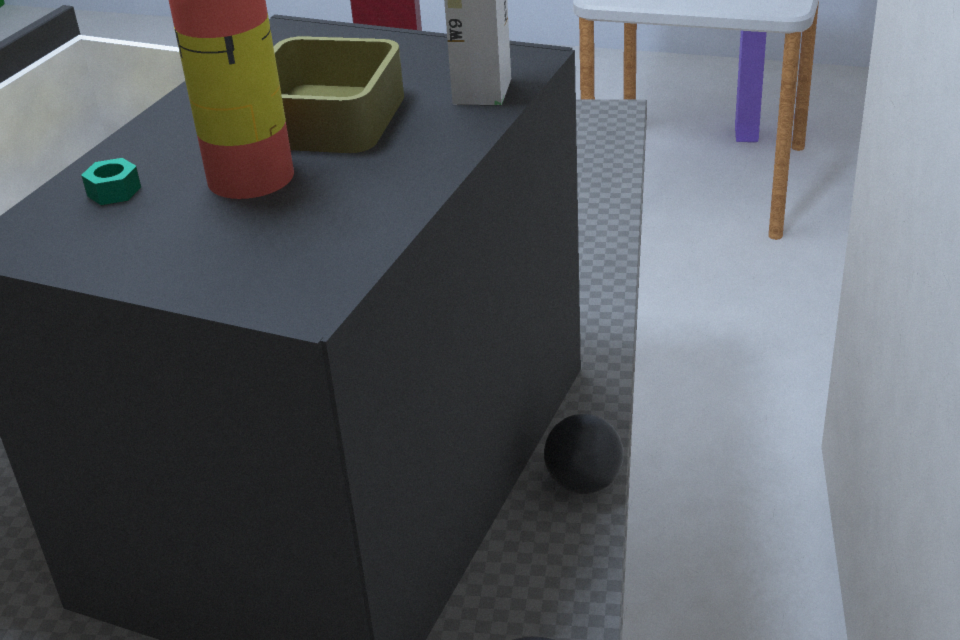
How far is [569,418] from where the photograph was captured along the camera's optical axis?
1.051 m

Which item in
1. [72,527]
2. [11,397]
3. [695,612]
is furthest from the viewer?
[695,612]

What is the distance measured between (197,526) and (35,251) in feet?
0.696

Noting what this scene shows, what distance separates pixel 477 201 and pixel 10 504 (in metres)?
0.521

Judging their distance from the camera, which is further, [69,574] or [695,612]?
[695,612]

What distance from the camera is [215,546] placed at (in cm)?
86.4

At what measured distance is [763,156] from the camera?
109.20 inches

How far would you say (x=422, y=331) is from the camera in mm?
836

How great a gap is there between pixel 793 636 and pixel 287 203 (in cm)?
112.6

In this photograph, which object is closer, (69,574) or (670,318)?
(69,574)

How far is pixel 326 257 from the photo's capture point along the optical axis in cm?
78.5

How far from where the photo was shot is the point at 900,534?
52.74 inches

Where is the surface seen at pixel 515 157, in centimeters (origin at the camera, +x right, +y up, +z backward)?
(2.6, 12.1, -93.8)

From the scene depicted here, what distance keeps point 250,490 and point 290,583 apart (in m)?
0.082

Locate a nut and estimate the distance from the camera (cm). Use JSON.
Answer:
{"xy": [111, 181], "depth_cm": 84.9}

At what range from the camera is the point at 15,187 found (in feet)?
3.799

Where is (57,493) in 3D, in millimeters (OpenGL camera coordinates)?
(-303, -124, -906)

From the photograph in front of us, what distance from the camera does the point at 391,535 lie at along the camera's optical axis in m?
0.851
